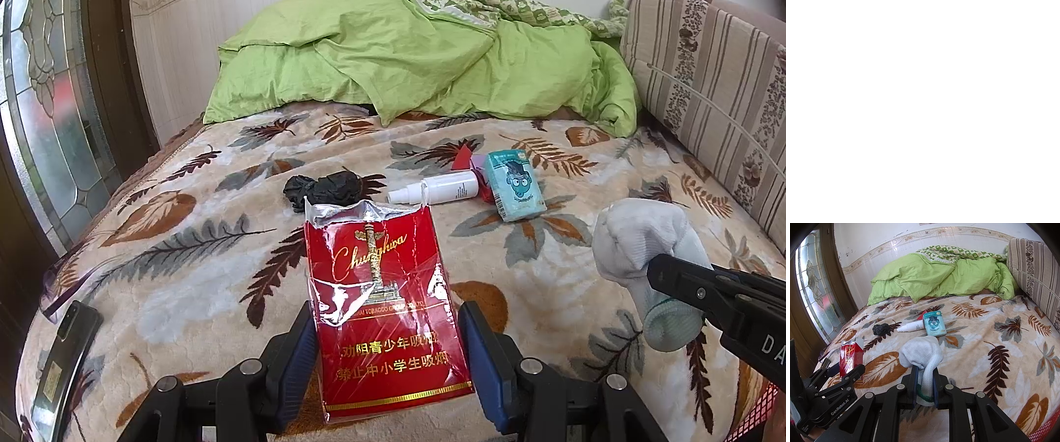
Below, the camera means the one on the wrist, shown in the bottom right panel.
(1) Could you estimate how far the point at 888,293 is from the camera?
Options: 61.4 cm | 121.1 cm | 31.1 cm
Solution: 61.4 cm
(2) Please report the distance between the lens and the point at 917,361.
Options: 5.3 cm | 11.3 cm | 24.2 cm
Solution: 11.3 cm
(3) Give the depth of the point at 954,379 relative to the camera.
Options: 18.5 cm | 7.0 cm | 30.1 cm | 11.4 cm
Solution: 18.5 cm
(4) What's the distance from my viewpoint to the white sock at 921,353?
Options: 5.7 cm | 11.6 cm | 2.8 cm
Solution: 11.6 cm
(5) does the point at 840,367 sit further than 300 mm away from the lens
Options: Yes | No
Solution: No
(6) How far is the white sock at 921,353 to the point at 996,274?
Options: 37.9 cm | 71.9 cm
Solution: 71.9 cm
